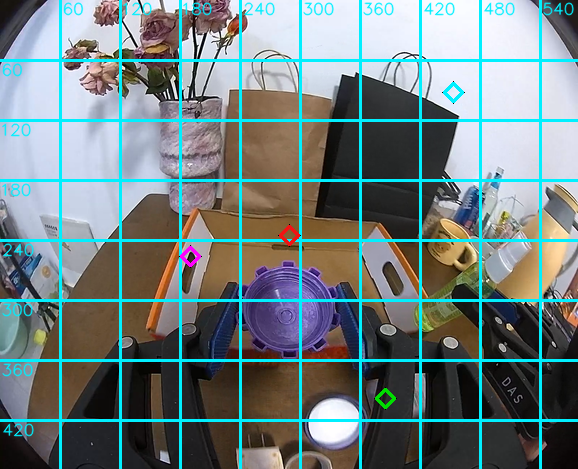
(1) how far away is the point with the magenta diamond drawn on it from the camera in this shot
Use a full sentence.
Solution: The distance from the camera to the point with the magenta diamond drawn on it is 299 mm.
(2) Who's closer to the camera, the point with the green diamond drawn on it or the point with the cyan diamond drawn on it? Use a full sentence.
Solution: Comparing how far the point with the green diamond drawn on it and the point with the cyan diamond drawn on it are from the camera, the nearer is the point with the green diamond drawn on it.
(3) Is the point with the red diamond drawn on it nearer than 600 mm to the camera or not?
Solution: yes
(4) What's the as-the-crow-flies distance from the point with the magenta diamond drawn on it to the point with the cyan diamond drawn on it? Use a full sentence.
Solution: The segment joining the point with the magenta diamond drawn on it and the point with the cyan diamond drawn on it has a length of 695 mm.
